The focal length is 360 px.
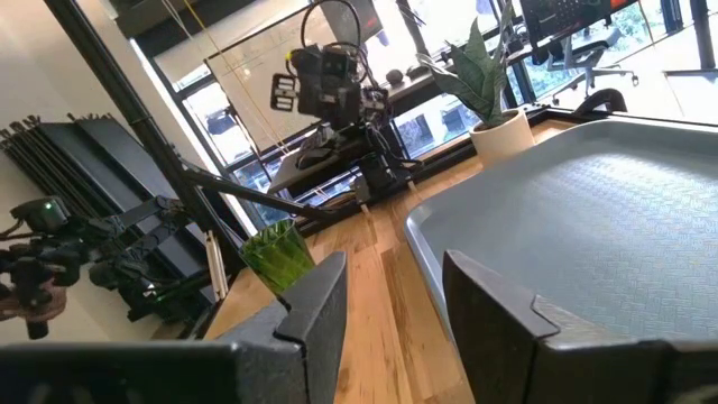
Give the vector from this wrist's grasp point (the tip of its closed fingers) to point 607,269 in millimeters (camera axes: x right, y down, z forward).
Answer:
(205, 41, 215)

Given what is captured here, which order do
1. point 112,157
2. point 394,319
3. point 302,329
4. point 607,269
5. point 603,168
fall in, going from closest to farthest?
point 302,329 → point 607,269 → point 394,319 → point 603,168 → point 112,157

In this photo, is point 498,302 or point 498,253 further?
point 498,253

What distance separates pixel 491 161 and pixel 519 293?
58.4cm

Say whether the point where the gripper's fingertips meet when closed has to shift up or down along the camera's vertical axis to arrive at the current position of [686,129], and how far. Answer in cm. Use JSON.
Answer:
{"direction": "up", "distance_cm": 10.4}

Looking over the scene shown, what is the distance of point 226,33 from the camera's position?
3322mm

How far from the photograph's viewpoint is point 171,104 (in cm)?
347.5

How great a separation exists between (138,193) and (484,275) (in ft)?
10.948

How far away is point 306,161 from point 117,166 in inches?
92.02

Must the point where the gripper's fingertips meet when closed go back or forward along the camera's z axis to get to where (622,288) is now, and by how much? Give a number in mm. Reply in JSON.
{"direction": "forward", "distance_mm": 189}

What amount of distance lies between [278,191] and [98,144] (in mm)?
2403

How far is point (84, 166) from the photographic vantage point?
102.61 inches

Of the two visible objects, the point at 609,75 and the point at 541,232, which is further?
the point at 609,75

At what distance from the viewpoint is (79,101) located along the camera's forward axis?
287.9cm

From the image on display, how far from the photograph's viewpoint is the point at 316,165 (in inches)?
48.35

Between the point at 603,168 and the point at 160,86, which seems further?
the point at 160,86

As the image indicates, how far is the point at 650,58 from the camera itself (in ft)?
10.457

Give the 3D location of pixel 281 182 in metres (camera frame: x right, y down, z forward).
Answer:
(-0.295, -0.073, 1.259)

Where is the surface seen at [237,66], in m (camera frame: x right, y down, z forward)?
(-1.175, -1.239, 3.294)

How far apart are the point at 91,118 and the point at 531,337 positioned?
369.9 centimetres

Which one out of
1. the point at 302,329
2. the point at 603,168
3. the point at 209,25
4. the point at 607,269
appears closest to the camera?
the point at 302,329

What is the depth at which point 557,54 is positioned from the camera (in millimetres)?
3313

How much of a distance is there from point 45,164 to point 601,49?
4551 millimetres

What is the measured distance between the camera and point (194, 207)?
29.84 inches

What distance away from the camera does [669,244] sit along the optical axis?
0.316 meters

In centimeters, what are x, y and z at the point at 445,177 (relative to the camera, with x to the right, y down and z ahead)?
(15.6, -5.0, 72.0)

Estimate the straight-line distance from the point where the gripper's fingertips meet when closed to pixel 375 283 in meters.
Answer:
0.392
